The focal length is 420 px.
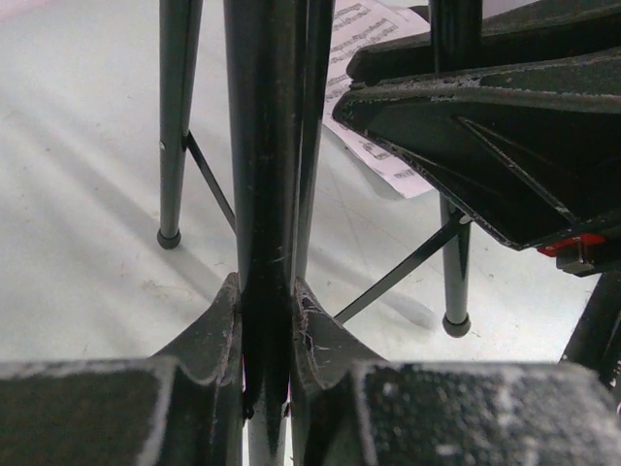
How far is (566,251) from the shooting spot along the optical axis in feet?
0.473

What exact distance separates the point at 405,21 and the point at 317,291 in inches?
16.11

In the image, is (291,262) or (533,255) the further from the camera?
(533,255)

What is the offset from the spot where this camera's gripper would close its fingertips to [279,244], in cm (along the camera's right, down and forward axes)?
(0.6, -1.6, -5.4)

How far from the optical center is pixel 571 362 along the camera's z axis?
329 millimetres

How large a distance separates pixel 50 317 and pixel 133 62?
319mm

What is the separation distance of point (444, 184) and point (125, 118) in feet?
1.227

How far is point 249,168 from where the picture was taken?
0.083m

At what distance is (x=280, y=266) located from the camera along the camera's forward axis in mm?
98

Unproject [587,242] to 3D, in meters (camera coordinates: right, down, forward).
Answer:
(0.088, 0.003, 0.140)

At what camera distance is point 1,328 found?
279 mm

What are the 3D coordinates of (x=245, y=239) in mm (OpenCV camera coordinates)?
(-15, 1, 94)

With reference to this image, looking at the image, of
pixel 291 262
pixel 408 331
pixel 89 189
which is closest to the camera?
pixel 291 262

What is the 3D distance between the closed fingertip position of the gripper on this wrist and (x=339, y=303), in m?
0.185

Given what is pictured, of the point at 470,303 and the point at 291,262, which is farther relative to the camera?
the point at 470,303

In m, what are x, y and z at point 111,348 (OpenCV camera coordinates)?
(-0.141, 0.081, 0.283)

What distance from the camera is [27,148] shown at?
0.377 m

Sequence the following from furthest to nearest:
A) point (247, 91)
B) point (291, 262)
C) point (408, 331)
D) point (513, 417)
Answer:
point (408, 331)
point (291, 262)
point (247, 91)
point (513, 417)

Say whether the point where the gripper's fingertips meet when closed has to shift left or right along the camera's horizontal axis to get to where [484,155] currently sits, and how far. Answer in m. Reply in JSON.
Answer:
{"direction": "right", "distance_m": 0.067}

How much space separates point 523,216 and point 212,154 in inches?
12.42

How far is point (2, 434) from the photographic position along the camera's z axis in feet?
0.095

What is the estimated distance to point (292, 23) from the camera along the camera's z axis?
0.069 metres

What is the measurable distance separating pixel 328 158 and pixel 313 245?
10.6 centimetres

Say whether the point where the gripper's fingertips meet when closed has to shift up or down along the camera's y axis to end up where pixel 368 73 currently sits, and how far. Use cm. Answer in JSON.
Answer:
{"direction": "up", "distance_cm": 7.3}

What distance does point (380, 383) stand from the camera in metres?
0.034

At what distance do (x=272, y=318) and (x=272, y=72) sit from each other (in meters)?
0.054

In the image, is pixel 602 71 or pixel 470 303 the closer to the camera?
pixel 602 71
